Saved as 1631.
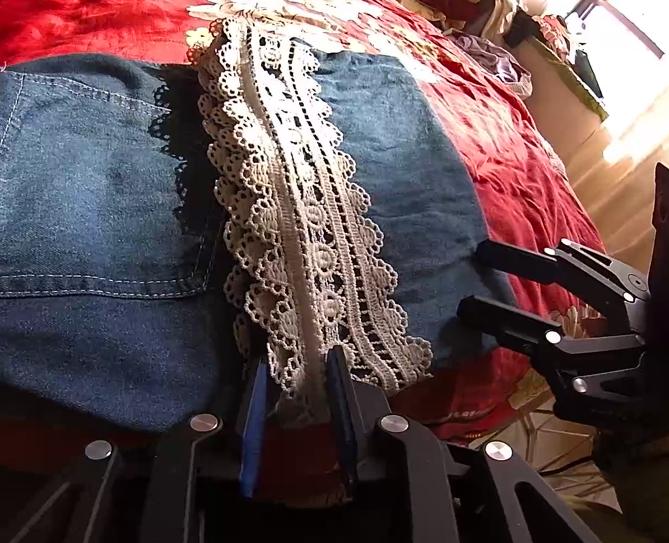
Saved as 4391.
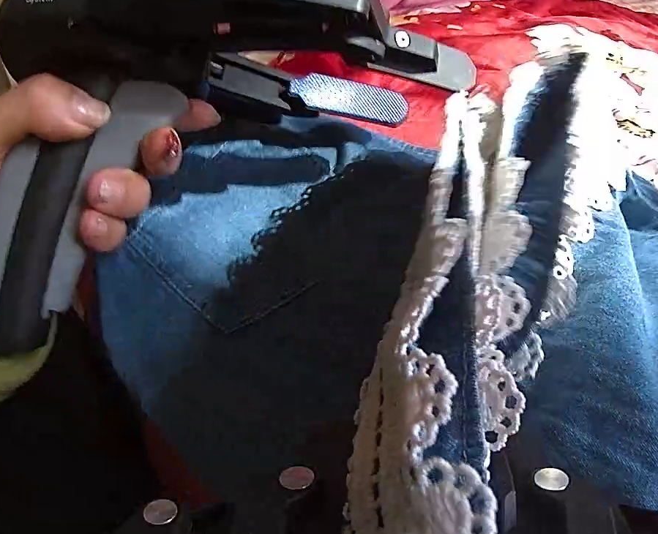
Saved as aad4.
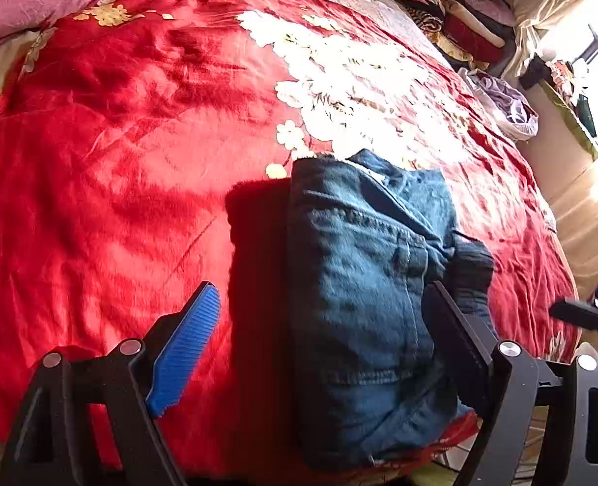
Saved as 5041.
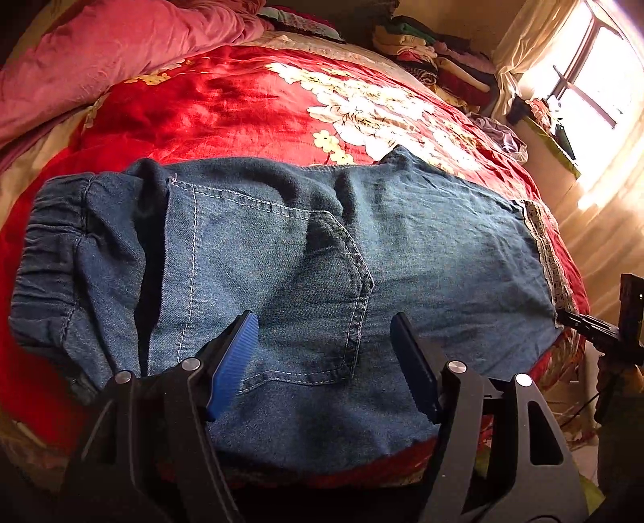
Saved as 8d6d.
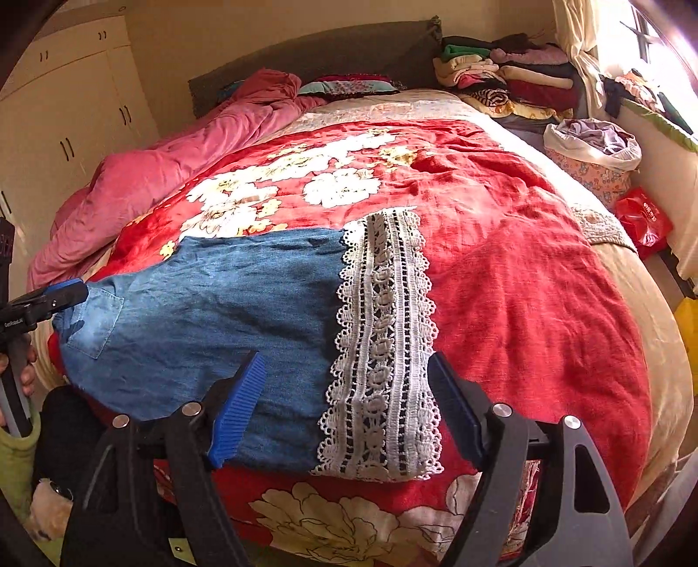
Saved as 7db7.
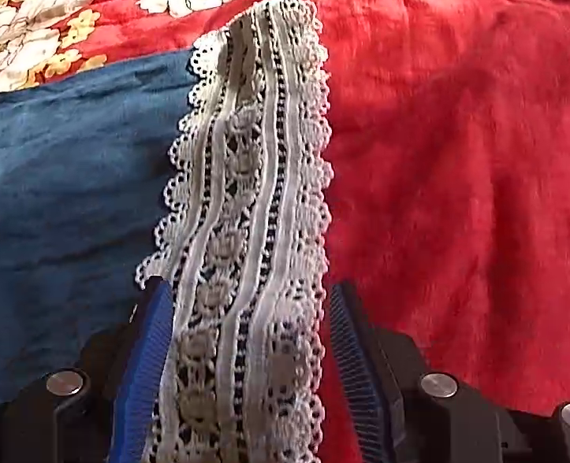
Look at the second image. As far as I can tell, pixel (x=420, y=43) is 5.8 inches from the camera.
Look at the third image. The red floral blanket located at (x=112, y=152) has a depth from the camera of 6.8 inches.
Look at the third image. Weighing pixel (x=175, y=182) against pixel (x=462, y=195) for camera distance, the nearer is pixel (x=175, y=182).
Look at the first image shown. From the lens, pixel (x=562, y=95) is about 52.6 inches away.
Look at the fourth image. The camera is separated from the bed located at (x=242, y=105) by 8.4 inches.
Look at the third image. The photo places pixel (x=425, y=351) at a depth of 6.4 inches.
